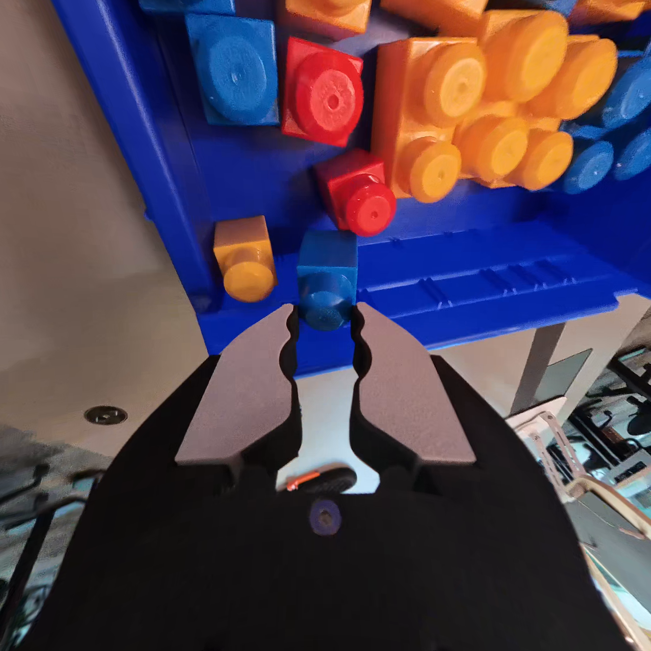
In camera coordinates, pixel (412, 228) has a depth of 215 millimetres.
The camera sees pixel (173, 336) at a depth of 232 millimetres.
The z-distance from the camera to pixel (540, 69) is 112 millimetres.
In this image, the depth of pixel (488, 347) is roughly 388 millimetres.
